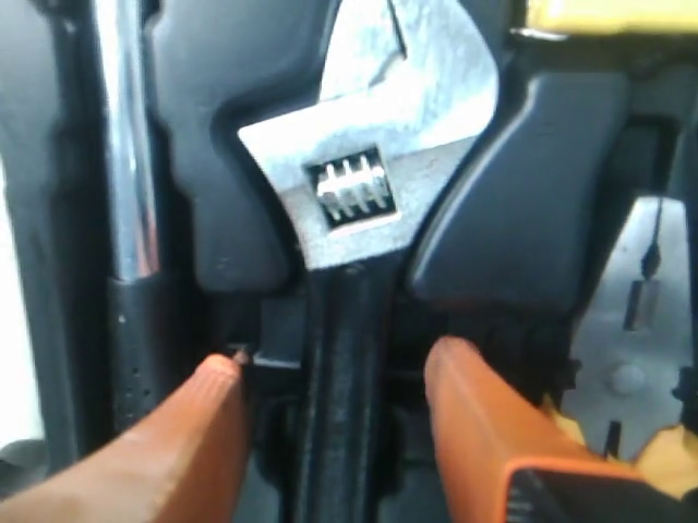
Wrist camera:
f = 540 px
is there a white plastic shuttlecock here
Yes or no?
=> No.
